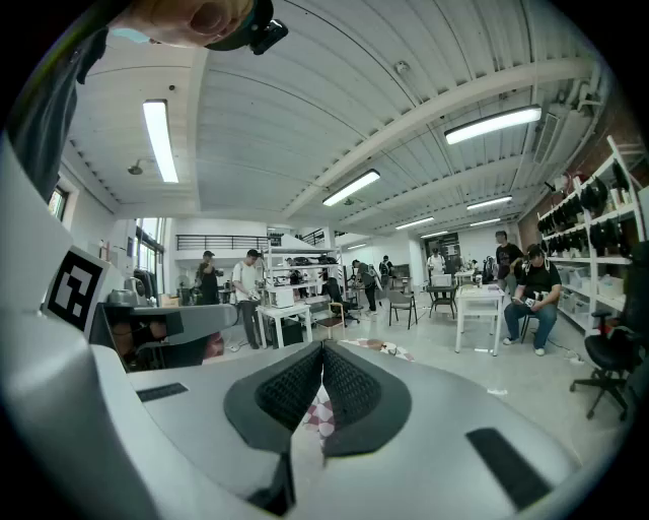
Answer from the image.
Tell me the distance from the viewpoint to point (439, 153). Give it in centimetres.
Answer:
184.0 centimetres.
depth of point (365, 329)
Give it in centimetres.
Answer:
302.7 centimetres.
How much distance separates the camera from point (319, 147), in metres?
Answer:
1.802 metres.
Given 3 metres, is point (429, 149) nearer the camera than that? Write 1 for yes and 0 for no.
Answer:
1
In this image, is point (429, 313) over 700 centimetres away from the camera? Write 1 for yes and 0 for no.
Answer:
0
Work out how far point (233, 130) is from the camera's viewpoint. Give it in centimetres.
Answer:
127.3 centimetres.
